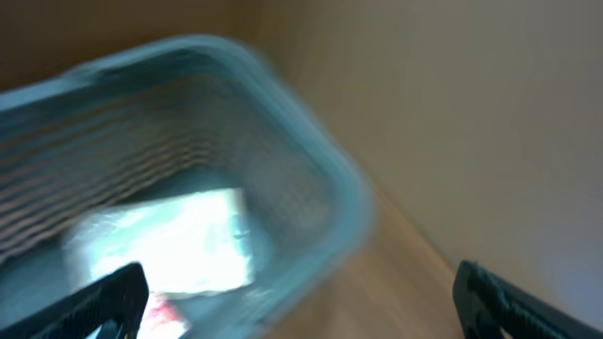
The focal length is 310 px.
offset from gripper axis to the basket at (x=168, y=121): left: 7 inches, down: 2 inches
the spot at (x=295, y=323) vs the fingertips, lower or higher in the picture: lower
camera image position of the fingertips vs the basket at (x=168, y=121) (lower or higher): lower
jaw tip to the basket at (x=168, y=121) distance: 15 inches
